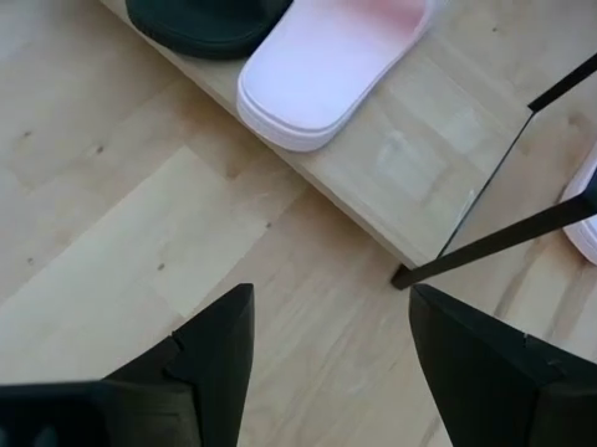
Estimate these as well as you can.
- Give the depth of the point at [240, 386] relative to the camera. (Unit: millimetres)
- about 87 mm
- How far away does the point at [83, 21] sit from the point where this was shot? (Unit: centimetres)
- about 33.6 cm
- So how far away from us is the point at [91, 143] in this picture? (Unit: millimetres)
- about 306 mm
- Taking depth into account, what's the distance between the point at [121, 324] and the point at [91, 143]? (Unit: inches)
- about 5.5 in
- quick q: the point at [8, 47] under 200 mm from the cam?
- nope
